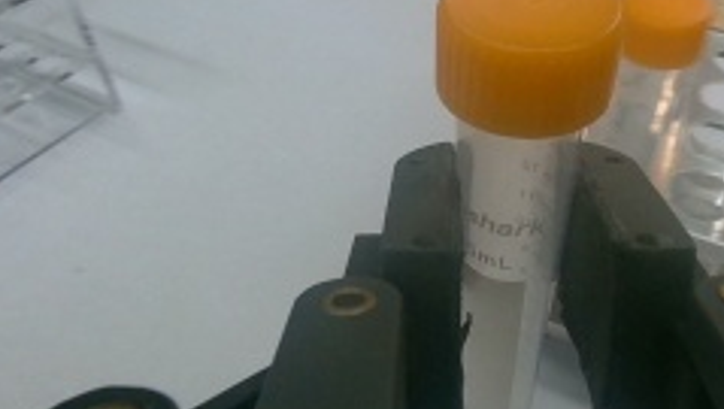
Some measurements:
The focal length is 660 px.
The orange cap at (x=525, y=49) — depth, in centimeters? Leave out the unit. 6.5
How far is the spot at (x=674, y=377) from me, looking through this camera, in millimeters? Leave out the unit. 75
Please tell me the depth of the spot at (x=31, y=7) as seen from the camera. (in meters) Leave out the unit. 0.296
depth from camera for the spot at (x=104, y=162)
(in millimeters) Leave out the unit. 317
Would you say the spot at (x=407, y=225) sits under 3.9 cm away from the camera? No.
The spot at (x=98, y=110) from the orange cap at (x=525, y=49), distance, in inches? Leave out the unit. 12.4
